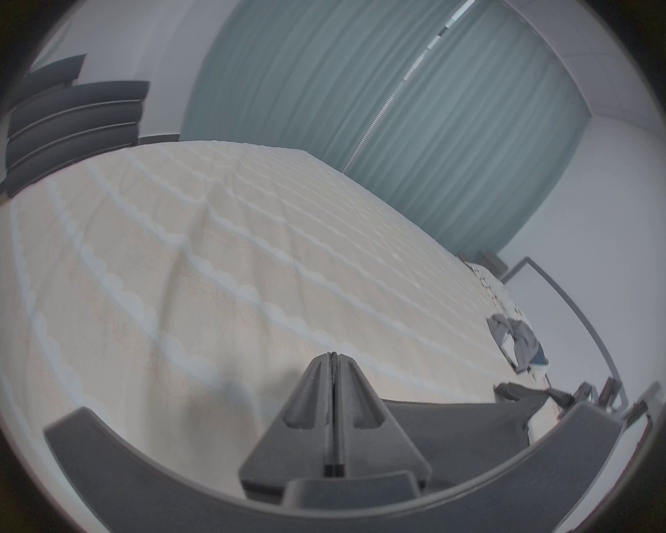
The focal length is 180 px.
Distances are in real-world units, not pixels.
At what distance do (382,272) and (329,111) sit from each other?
141.7cm

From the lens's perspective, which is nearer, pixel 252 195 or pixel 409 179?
pixel 252 195

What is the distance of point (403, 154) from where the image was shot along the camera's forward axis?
1.18 meters

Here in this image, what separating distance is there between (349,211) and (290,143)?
4.005ft

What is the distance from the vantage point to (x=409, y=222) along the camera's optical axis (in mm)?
992

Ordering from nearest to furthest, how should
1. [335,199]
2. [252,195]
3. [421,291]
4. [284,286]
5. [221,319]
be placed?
[221,319] < [284,286] < [252,195] < [421,291] < [335,199]

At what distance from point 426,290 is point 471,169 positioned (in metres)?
1.44

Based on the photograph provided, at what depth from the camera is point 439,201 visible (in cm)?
132.9

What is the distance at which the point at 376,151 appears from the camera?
1.21m

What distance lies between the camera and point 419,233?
3.079 ft

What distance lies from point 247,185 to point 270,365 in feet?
1.04

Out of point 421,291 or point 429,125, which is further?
point 429,125

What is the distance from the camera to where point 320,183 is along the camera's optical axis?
0.58m

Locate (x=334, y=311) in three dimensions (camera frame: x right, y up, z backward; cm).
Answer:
(0.3, -5.1, -20.3)

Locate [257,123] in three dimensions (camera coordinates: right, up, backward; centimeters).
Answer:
(-64.2, 122.9, -121.8)

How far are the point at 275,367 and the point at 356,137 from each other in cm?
150.6

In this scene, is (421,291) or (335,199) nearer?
(421,291)

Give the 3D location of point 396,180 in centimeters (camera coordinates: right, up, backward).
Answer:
(51.4, 68.3, -130.2)

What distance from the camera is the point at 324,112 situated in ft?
3.63

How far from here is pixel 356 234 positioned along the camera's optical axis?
398 millimetres

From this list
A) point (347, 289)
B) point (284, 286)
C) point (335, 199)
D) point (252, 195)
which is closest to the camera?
point (284, 286)

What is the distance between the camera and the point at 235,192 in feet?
0.89

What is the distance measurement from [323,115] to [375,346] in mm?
1556
